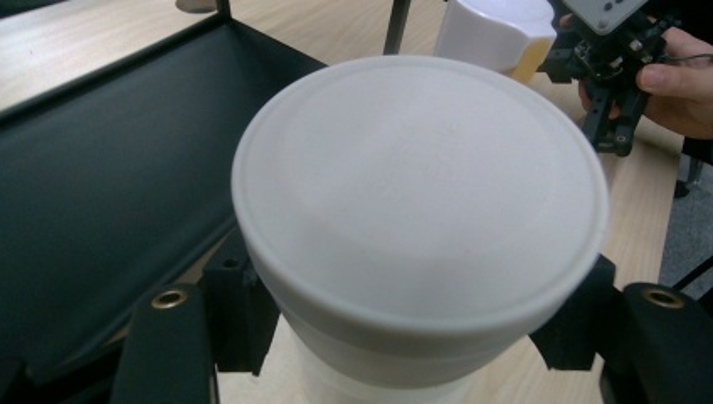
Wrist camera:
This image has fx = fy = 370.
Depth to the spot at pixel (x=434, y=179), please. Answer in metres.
0.064 metres

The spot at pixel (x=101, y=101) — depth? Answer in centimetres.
27.4 centimetres

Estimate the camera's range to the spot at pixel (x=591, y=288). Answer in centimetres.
7.1 centimetres

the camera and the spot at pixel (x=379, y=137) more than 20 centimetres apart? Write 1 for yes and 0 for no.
0

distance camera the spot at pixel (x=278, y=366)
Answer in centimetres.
17.7 centimetres

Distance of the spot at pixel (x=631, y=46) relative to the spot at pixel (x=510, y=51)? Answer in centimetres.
10.5 centimetres

